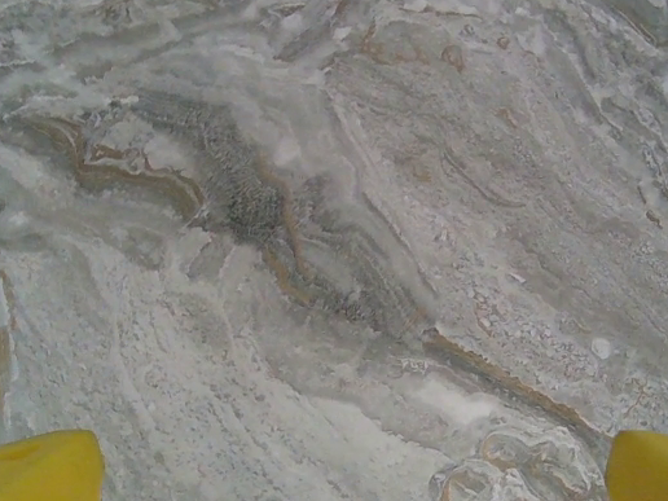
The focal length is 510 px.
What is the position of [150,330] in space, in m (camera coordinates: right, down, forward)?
(-0.073, 0.032, 0.204)

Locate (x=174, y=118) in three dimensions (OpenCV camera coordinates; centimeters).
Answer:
(-7.2, -5.9, 23.2)

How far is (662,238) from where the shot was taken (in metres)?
0.267

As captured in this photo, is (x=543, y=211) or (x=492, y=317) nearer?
(x=492, y=317)

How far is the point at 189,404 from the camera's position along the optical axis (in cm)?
19.9

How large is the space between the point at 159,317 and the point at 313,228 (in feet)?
0.248

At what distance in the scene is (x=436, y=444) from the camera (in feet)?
0.696

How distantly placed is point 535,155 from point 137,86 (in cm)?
19.9

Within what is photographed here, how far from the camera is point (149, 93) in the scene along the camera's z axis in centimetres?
23.4

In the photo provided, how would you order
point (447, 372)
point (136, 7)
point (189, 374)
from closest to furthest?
point (189, 374)
point (447, 372)
point (136, 7)

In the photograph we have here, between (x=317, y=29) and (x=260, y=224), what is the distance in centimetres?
11.0

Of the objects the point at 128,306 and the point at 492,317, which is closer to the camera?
the point at 128,306

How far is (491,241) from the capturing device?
24.6 centimetres

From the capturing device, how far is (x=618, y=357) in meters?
0.241

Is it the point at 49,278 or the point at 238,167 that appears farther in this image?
the point at 238,167

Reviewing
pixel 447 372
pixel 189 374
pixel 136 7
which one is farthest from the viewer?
pixel 136 7

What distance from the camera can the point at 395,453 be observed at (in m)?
0.208

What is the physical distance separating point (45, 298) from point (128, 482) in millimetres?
78

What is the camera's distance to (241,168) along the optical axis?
9.12 inches

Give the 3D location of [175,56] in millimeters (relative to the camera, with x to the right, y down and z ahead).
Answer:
(-74, -91, 242)

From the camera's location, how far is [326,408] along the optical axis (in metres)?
0.208

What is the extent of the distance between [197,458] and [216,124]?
0.144 metres

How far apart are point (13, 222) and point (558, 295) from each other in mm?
244
